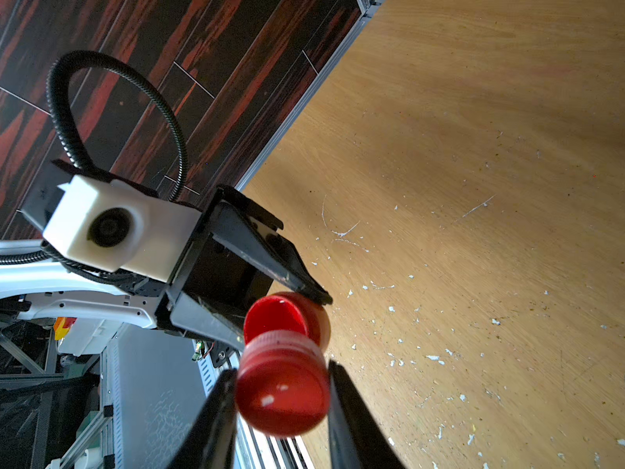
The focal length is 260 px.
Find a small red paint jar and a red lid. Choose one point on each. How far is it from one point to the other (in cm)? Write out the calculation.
Small red paint jar: pixel (283, 303), depth: about 11.9 cm
Red lid: pixel (283, 378), depth: about 8.1 cm
Offset in the image plane: about 1.2 cm
Depth offset = 11.9 - 8.1 = 3.8 cm
Distance = sqrt(offset in the image plane^2 + depth offset^2) = sqrt(1.2^2 + 3.8^2) = 4.0 cm
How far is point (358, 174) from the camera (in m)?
0.487
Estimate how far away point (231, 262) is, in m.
0.185
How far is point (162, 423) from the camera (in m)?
0.626
